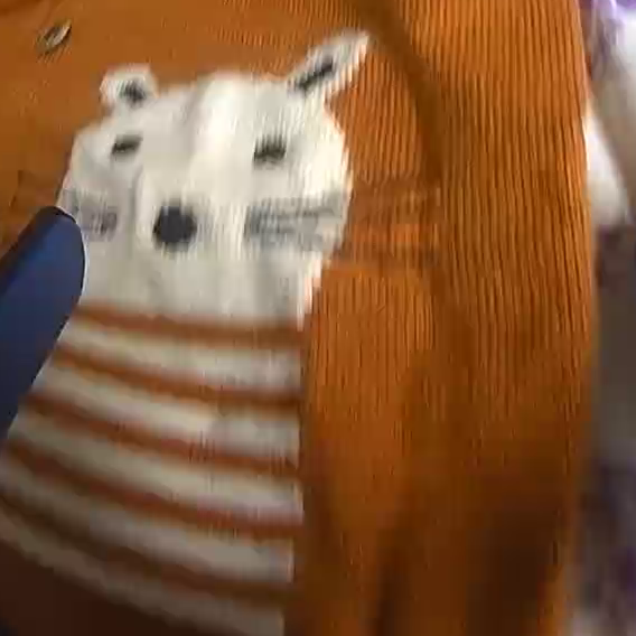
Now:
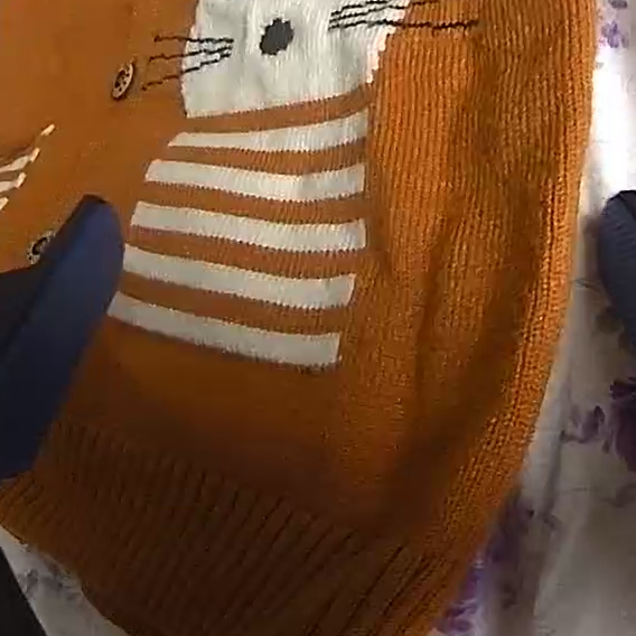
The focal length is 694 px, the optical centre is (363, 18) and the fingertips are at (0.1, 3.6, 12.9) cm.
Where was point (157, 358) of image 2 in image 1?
[48, 604]
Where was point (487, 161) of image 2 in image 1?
[459, 450]
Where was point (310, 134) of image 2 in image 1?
[224, 364]
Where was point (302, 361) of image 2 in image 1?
[237, 632]
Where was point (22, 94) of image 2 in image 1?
out of view
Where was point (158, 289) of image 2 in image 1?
[42, 516]
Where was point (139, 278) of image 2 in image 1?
[18, 496]
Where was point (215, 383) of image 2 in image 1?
[130, 634]
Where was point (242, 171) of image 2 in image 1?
[136, 391]
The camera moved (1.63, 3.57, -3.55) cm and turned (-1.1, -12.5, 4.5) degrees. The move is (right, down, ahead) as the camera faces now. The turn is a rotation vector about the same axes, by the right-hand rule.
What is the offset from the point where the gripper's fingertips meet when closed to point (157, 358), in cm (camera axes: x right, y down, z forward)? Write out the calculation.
Match in image 1: (48, 604)
Lens distortion: too large to triangulate
Estimated depth ≈ 12.9 cm
Right of the camera ≈ -4.4 cm
Down from the camera ≈ 7.2 cm
Offset = (right, down, depth) - fingertips = (-4.4, 7.2, 12.9) - (0.1, 3.6, 12.9) = (-4.5, 3.6, 0.0) cm
Would the fingertips close on that exact spot? no
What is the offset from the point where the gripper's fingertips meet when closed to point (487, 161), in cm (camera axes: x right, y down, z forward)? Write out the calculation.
Match in image 1: (459, 450)
Lens distortion: too large to triangulate
Estimated depth ≈ 12.0 cm
Right of the camera = (x - centre x) * depth / focal length = (487 - 363) * 12.0 / 694 = 2.1 cm
Down from the camera = (y - centre y) * depth / focal length = (161 - 18) * 12.0 / 694 = 2.5 cm
Offset = (right, down, depth) - fingertips = (2.1, 2.5, 12.0) - (0.1, 3.6, 12.9) = (2.0, -1.1, -0.9) cm
Would the fingertips close on that exact spot? maybe
